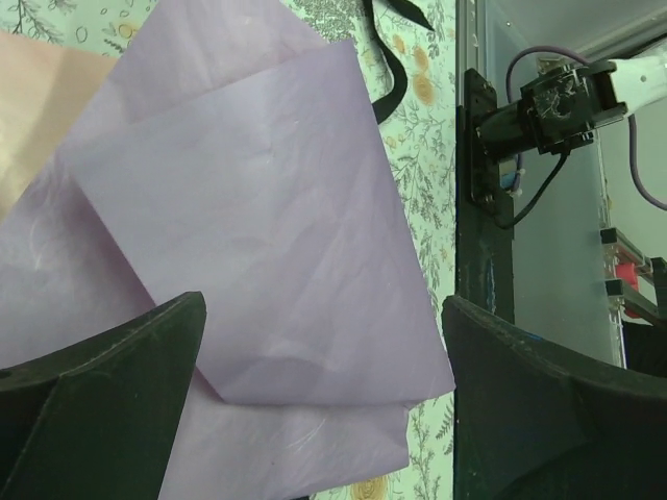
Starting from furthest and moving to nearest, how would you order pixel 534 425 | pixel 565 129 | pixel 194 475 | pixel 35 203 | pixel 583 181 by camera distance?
1. pixel 583 181
2. pixel 565 129
3. pixel 194 475
4. pixel 35 203
5. pixel 534 425

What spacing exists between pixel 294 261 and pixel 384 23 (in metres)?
0.342

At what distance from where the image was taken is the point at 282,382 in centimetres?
22.2

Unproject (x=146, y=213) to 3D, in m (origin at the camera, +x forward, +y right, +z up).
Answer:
(0.183, -0.080, 0.018)

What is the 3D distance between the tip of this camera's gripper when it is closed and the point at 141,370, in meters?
0.068

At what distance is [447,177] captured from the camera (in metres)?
0.468

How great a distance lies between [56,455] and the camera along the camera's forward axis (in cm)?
6.8

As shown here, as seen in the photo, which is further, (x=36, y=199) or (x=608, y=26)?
(x=608, y=26)

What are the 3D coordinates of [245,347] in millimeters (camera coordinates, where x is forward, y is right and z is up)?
(206, -40, -47)

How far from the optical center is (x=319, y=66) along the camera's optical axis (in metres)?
0.214

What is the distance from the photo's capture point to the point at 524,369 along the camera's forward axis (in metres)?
0.087

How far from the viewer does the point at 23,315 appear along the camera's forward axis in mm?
154

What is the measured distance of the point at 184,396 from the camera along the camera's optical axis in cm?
13.0

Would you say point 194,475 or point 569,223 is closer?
point 194,475

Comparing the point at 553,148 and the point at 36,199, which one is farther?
the point at 553,148

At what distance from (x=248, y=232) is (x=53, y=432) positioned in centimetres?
14.6

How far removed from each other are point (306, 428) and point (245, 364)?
0.227ft

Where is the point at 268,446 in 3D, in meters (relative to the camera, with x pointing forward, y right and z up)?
(0.226, -0.032, -0.107)

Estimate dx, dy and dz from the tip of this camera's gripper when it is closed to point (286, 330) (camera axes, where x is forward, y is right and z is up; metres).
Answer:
(0.071, -0.020, -0.023)

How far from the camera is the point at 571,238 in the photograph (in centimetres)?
69.9

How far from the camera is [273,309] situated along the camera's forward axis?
0.710 ft

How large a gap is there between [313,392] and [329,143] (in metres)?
0.142

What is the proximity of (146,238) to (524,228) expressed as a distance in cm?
54.1

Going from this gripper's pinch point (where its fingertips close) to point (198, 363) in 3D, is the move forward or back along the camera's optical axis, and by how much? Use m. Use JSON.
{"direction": "forward", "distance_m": 0.047}

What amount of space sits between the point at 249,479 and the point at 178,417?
0.119 m

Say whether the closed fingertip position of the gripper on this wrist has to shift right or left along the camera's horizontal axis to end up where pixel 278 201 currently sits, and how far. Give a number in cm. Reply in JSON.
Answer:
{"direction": "left", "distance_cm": 2.3}

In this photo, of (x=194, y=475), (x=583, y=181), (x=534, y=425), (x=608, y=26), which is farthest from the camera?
(x=583, y=181)
